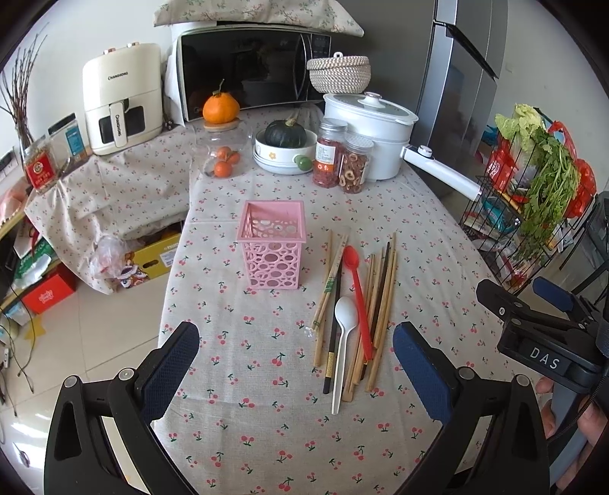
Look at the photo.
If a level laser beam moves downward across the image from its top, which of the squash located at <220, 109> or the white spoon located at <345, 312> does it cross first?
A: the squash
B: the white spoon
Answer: A
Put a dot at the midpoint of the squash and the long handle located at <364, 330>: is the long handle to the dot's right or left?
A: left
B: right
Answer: B
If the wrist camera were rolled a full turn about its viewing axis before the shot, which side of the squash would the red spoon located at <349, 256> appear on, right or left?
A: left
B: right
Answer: B
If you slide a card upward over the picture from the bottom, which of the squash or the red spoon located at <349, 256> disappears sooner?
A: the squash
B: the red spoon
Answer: B
